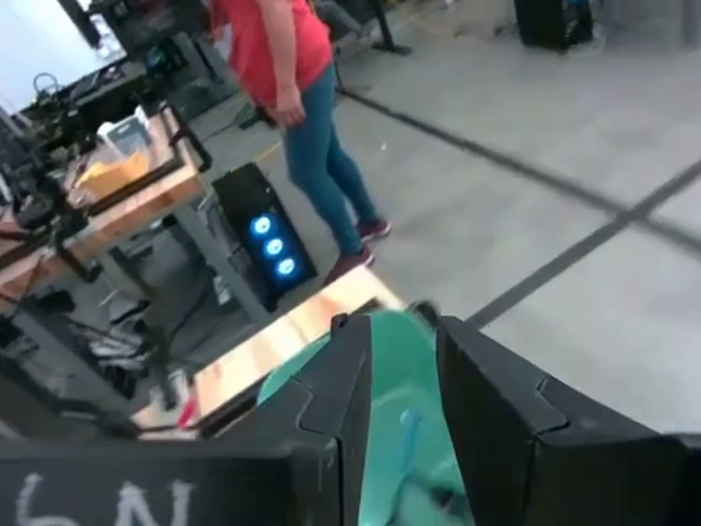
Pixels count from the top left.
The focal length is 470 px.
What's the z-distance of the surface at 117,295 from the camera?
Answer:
7.3 feet.
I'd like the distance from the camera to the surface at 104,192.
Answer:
5.2 feet.
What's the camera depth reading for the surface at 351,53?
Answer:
16.1 feet.
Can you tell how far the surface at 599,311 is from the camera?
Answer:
5.0 feet.
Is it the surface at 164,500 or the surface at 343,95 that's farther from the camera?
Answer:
The surface at 343,95.
